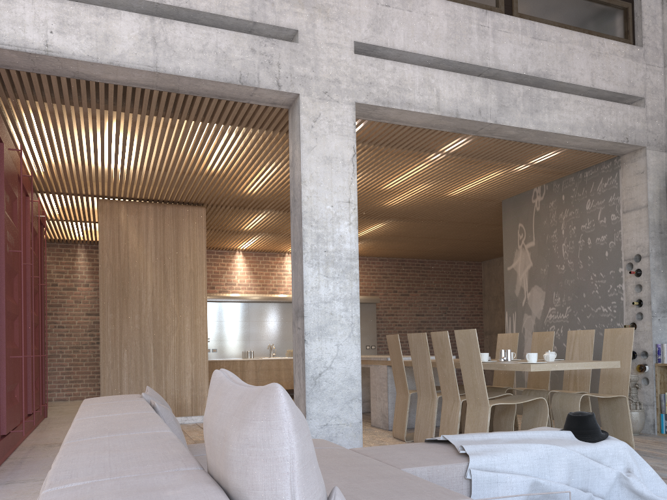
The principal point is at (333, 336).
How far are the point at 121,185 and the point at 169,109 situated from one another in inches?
105

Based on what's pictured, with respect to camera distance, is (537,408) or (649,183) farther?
(649,183)

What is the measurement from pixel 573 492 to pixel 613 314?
14.7 ft

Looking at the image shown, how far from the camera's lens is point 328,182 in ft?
16.5

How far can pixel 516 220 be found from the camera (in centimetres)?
849

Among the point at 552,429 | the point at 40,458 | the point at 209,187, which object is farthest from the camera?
the point at 209,187

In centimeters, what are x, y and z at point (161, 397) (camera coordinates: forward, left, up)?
(327, 99, -35)

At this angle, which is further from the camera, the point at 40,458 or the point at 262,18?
the point at 40,458

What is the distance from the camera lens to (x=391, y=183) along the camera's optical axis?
774cm

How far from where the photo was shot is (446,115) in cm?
549

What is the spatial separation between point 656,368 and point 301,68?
494 cm

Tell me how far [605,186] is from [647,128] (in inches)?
30.3

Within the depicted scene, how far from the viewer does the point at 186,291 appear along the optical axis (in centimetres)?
837

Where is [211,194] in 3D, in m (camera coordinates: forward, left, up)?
(8.09, 1.73, 2.00)

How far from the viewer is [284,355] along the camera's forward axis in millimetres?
12587

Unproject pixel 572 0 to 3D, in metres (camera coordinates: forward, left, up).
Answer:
(6.26, -2.62, 3.68)

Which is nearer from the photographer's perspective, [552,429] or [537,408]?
[552,429]

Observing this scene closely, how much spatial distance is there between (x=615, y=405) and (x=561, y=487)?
2922 millimetres

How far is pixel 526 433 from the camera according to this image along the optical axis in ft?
11.2

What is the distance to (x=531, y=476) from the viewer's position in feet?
9.86

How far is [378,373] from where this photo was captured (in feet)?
24.2

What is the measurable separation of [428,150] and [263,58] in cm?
234

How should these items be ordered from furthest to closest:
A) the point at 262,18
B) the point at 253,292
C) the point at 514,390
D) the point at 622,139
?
the point at 253,292, the point at 514,390, the point at 622,139, the point at 262,18
